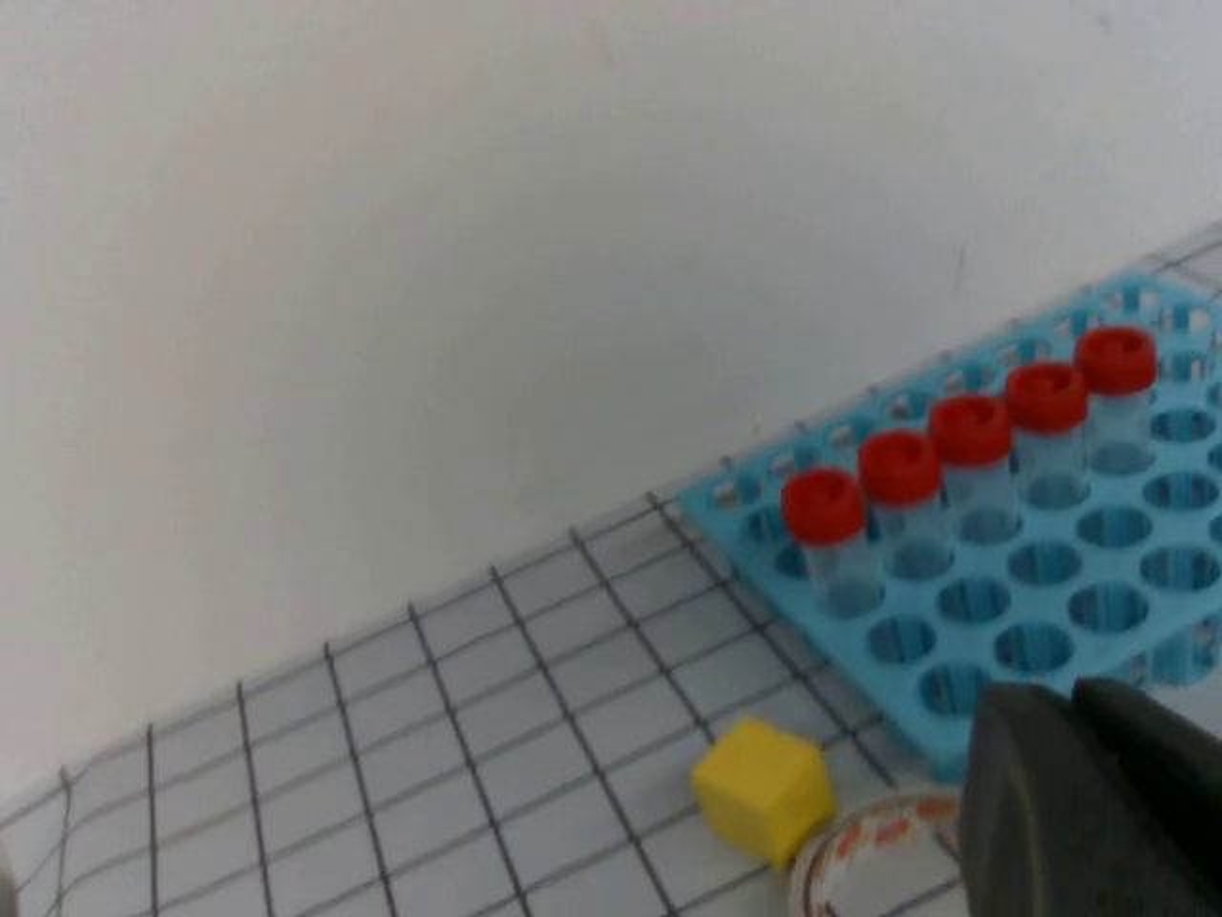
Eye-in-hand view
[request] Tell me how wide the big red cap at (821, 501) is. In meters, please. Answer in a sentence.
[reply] The big red cap at (821, 501) measures 0.031 meters across.
